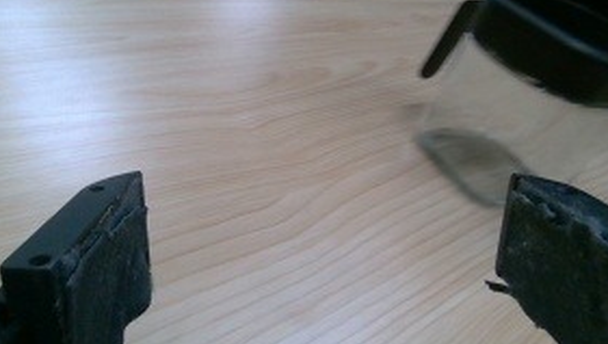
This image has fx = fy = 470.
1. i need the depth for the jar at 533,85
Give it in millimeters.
Maybe 218mm.
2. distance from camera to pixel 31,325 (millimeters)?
Maybe 64mm.
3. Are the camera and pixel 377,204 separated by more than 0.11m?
Yes.
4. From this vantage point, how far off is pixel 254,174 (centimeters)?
About 21.5cm from the camera.
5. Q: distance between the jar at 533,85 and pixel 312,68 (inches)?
I'd say 5.6in.
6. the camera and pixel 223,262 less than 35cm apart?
Yes.
